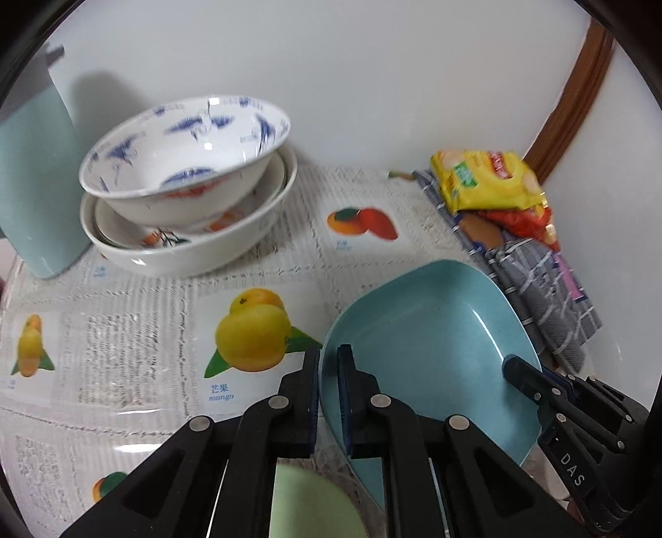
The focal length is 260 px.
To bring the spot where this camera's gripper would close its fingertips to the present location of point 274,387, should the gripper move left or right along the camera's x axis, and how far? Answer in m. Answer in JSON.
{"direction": "left", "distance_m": 0.035}

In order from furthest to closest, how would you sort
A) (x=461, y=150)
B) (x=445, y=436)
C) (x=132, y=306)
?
(x=461, y=150)
(x=132, y=306)
(x=445, y=436)

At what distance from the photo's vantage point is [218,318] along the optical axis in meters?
0.18

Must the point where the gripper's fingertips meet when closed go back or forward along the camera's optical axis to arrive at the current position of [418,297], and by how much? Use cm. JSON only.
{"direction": "forward", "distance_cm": 2.4}

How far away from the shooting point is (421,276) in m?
0.15

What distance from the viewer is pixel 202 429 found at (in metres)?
0.06

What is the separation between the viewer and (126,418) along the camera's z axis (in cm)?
12.0

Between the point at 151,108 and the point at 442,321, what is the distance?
14.03 inches

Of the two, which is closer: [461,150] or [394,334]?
[394,334]

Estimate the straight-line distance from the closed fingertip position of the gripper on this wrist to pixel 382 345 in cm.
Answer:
3.5

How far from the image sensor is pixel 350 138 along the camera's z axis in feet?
1.02

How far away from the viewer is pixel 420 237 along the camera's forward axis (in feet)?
0.94

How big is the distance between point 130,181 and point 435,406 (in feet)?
1.02

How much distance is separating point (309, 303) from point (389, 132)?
28.9 cm

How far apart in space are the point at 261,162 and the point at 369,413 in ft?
0.51

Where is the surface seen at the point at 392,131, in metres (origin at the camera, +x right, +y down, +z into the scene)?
(0.098, -0.232, 0.317)

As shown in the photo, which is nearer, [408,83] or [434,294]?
[434,294]

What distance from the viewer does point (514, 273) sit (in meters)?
0.23

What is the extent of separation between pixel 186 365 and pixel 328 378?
0.11 metres

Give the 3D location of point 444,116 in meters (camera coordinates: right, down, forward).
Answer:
(0.187, -0.273, 0.306)

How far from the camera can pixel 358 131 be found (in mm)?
305

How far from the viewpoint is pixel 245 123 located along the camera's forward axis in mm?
206

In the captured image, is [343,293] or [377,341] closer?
[377,341]

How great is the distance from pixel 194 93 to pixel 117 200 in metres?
0.18

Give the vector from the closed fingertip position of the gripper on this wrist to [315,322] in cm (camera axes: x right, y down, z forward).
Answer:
(-0.9, -0.8, 6.4)

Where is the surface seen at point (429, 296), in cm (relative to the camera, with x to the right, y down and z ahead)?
(6.7, 0.6, 15.7)

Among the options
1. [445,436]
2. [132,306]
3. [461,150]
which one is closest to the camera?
[445,436]
